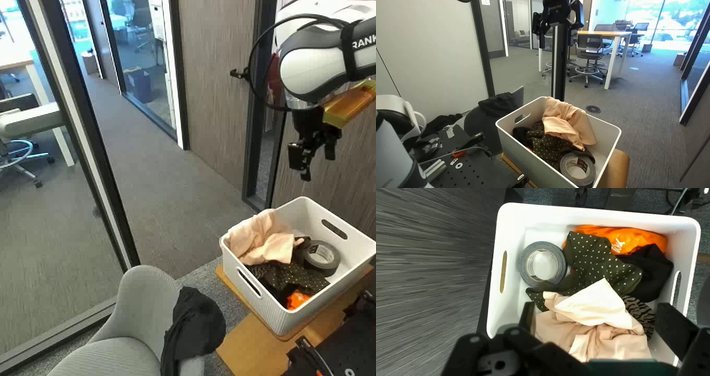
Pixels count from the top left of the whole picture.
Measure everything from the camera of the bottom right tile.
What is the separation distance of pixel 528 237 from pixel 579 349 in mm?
319

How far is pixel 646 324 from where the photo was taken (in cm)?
52.0

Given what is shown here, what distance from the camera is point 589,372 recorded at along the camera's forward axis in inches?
3.07

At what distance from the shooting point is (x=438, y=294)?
738mm

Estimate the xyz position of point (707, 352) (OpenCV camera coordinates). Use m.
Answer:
(0.067, 0.029, 0.089)

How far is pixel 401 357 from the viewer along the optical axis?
0.652 m

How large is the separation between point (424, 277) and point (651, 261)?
0.604 m

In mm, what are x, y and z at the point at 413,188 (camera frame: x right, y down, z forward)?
(-312, -227, 556)

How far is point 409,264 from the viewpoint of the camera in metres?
0.599

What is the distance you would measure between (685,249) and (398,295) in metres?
0.669

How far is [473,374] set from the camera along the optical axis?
0.088 meters

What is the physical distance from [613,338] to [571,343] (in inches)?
3.54

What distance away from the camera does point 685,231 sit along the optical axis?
1.383ft

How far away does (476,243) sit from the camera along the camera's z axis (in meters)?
0.888

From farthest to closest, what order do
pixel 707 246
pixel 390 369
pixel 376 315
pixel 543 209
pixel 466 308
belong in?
pixel 707 246 → pixel 466 308 → pixel 390 369 → pixel 376 315 → pixel 543 209

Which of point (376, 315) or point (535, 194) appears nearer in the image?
point (376, 315)

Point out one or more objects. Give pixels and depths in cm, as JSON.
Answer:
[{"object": "white bin", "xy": [506, 230], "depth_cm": 48.3}, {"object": "peach cloth", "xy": [599, 308], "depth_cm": 47.4}, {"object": "green sock", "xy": [597, 259], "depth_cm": 51.4}]

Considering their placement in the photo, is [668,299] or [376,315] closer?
[668,299]
